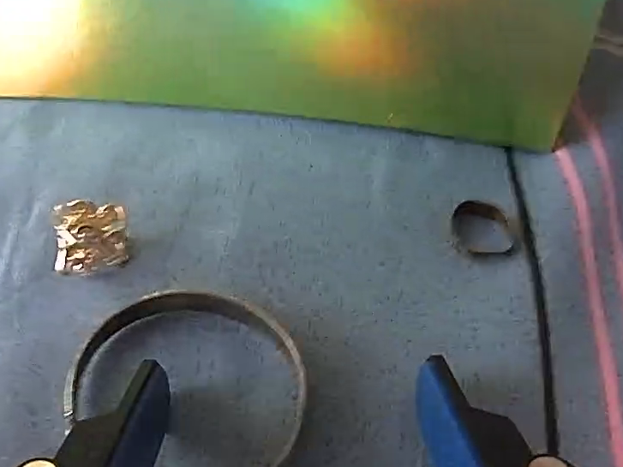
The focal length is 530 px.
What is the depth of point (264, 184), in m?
0.168
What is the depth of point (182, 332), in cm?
13.5
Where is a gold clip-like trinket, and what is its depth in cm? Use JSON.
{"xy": [89, 239], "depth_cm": 13.9}
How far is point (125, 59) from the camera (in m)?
0.176
